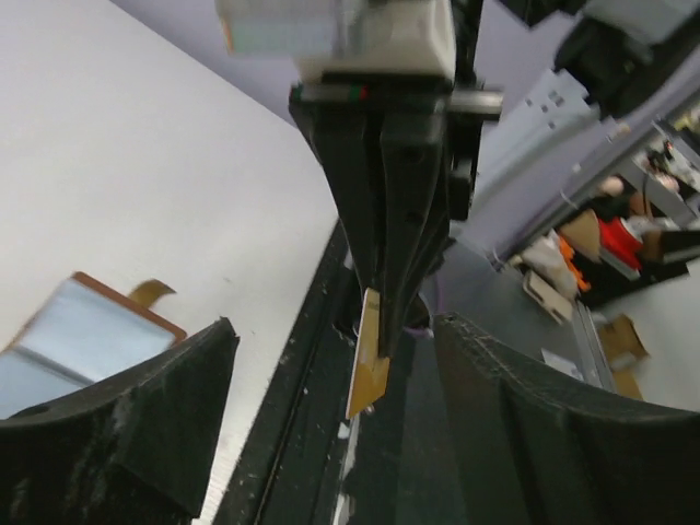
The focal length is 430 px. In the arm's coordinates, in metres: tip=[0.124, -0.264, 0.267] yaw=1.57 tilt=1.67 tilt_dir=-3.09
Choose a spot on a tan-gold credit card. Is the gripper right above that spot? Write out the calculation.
Tan-gold credit card: at (370, 369)
Where the gripper would land: (156, 518)
Offset right in the image: about 0.042 m
Offset up in the image: about 0.018 m
Image right, in the arm's axes = (cos(yaw), sin(yaw)) = (cos(1.57), sin(1.57)) = (0.001, 1.000)
Image up, in the arm's axes = (-sin(yaw), cos(yaw)) = (-1.000, 0.001)
Move = offset right * image right + offset up * image up = 0.042 * (0.001, 1.000) + 0.018 * (-1.000, 0.001) = (-0.018, 0.042) m
Target = tip + move = (0.124, -0.264) + (-0.018, 0.042) = (0.106, -0.222) m
Length of the move = sqrt((-0.018)^2 + 0.042^2) = 0.046 m
Lined up (within 0.02 m)? 0.046 >= 0.02, so no
